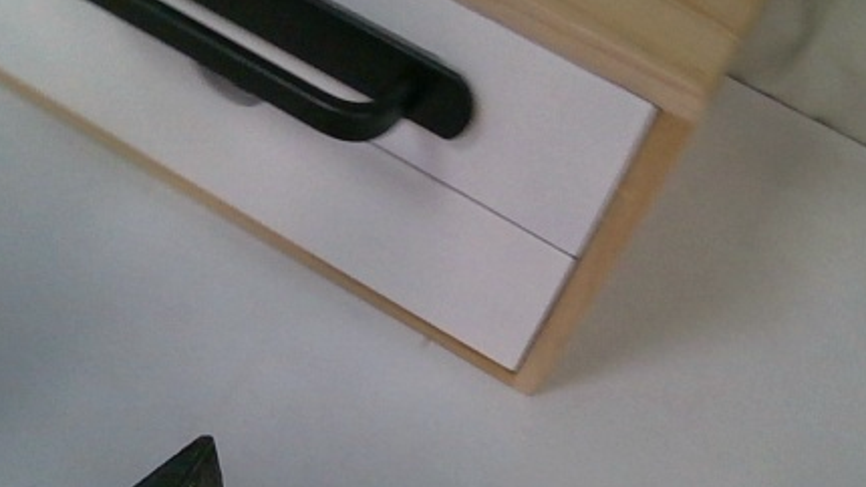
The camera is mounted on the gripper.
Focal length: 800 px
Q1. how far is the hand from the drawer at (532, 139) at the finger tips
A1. 17.8 centimetres

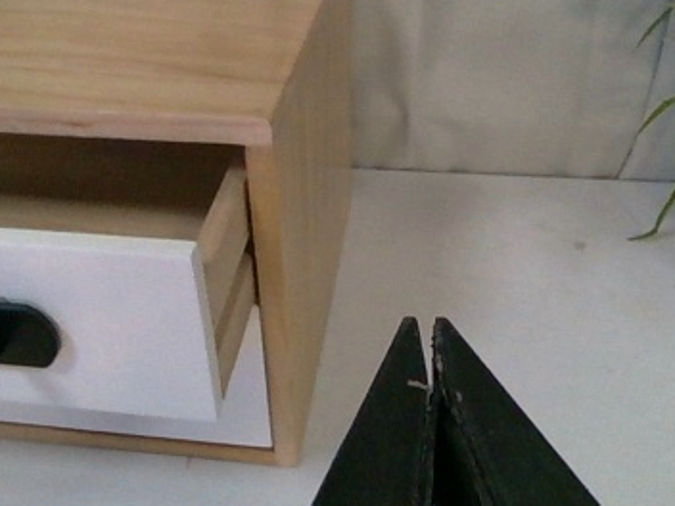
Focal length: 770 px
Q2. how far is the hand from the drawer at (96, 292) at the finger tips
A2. 17.7 centimetres

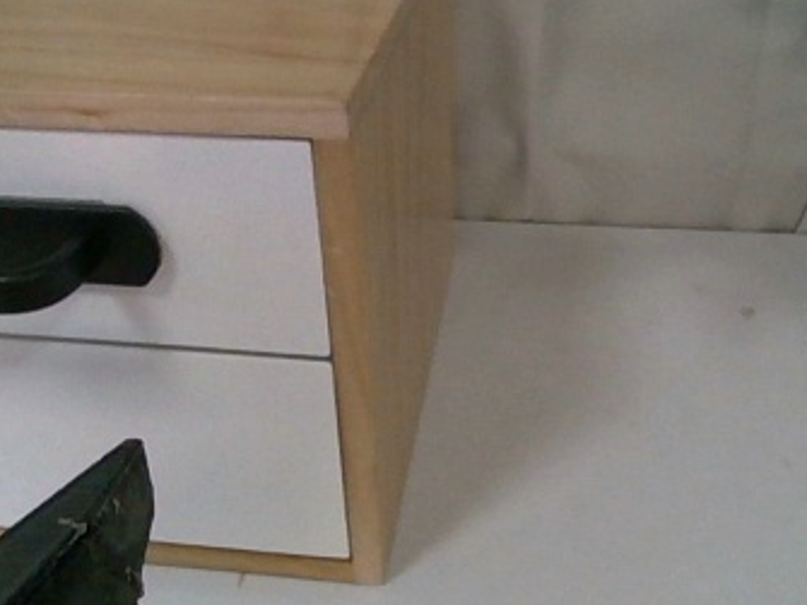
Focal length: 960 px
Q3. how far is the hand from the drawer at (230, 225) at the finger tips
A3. 21.4 centimetres

